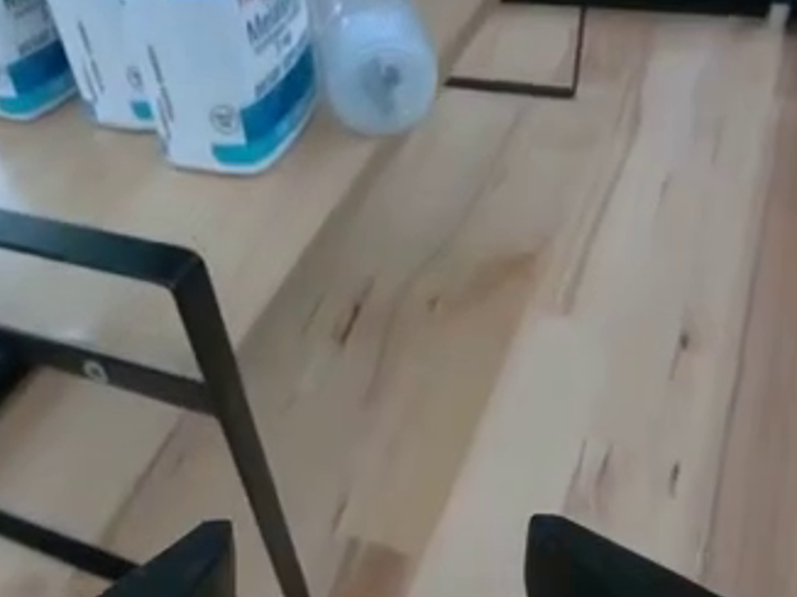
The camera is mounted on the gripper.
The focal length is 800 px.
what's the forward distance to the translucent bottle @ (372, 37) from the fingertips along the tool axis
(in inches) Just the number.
5.7
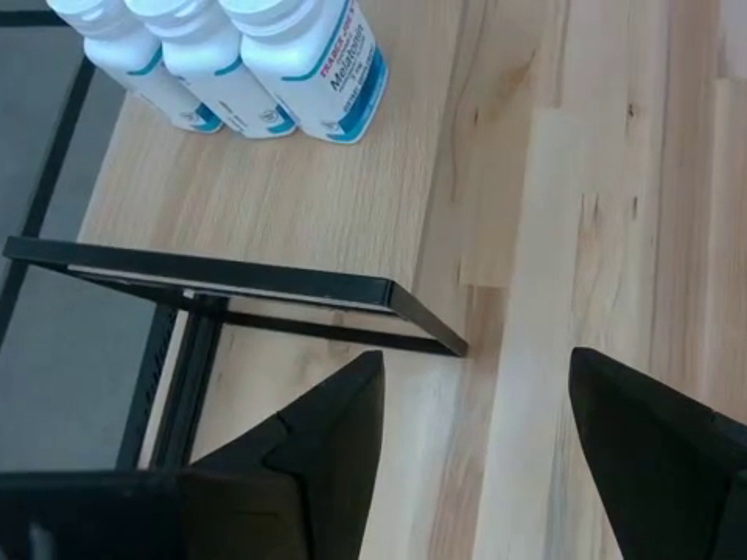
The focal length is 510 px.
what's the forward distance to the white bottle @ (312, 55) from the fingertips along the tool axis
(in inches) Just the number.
4.7
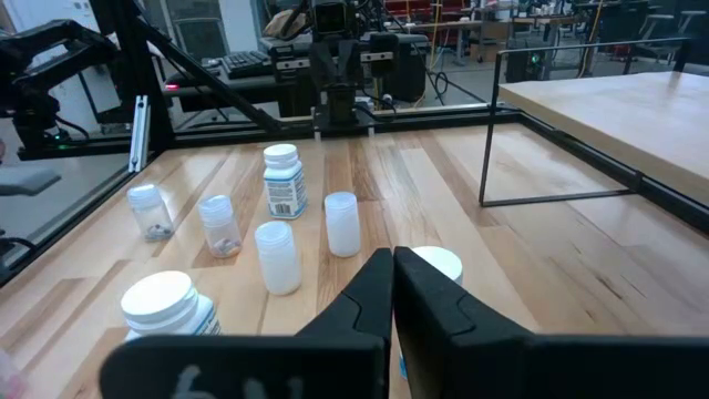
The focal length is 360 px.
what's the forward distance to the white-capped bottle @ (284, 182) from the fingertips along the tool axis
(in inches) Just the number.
12.1
